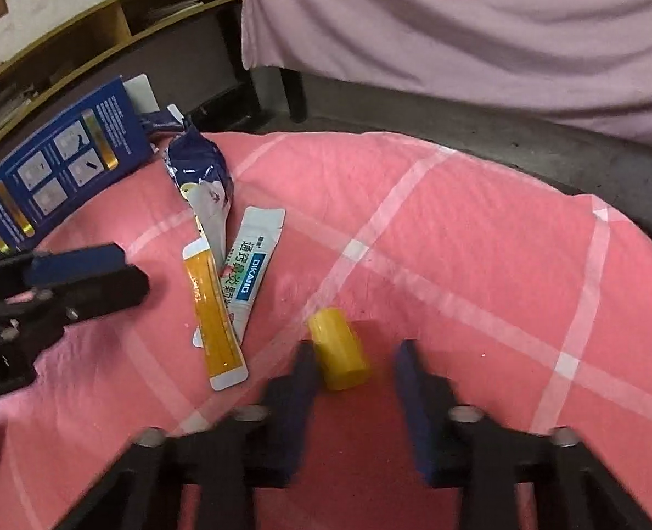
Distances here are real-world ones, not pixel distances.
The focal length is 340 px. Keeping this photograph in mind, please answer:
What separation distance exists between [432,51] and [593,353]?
2.775ft

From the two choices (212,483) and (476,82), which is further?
(476,82)

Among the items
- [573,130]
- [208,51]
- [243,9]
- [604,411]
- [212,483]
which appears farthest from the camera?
[208,51]

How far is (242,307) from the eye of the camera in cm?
14.3

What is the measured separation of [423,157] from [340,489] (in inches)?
6.79

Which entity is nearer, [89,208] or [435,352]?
[435,352]

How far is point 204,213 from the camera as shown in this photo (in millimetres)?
157

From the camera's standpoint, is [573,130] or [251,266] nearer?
[251,266]

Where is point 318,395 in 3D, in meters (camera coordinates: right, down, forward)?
(-0.003, 0.046, 0.113)

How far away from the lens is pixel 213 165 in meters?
0.196

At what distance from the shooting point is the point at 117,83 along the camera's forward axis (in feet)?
0.626

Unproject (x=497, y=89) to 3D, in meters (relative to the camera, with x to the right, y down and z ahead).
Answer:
(0.410, -0.430, 0.664)

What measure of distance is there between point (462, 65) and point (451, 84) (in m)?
0.064

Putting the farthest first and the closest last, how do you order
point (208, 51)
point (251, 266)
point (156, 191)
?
point (208, 51), point (156, 191), point (251, 266)

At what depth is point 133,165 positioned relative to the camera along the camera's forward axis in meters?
0.233

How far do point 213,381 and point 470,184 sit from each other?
0.512 feet

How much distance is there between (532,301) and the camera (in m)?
0.119

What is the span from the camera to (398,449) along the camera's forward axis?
95 mm

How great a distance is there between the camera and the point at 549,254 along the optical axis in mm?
130

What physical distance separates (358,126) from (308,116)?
0.244m

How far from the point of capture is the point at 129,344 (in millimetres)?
133

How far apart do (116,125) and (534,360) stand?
296 mm

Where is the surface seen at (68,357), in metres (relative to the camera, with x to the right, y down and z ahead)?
(-0.131, 0.046, 0.129)
